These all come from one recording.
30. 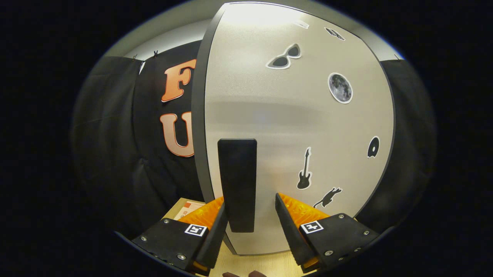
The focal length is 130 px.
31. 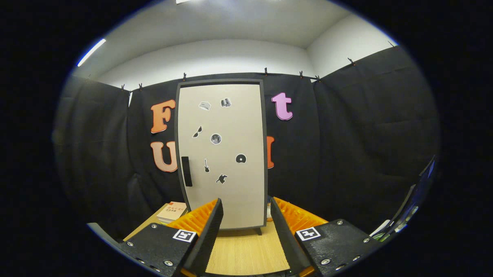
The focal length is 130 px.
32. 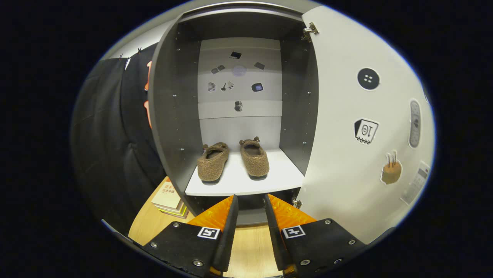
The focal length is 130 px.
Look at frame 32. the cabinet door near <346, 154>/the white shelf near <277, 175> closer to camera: cabinet door
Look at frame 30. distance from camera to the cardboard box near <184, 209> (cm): 45.7
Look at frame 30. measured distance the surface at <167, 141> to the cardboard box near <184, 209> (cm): 48.2
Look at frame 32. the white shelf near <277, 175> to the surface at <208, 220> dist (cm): 29.6
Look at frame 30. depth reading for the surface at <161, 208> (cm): 68.1
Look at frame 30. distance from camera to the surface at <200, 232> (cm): 6.1
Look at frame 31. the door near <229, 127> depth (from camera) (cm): 53.6
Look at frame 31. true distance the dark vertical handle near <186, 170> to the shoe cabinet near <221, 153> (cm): 16.9
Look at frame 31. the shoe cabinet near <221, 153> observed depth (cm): 53.1
